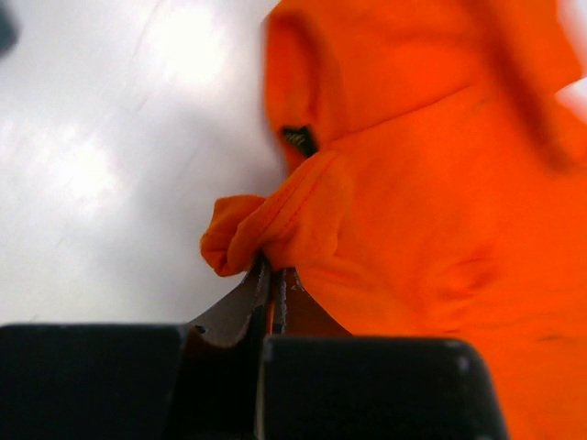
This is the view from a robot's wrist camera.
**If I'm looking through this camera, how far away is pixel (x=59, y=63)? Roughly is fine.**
17 centimeters.

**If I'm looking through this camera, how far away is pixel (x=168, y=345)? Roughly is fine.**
3 centimeters.

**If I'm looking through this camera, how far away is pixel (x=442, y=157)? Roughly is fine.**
23 centimeters.

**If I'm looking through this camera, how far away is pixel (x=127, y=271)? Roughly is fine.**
21 centimeters.

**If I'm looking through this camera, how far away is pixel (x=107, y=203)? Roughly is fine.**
20 centimeters.

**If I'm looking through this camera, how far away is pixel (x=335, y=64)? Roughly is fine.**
20 centimeters.

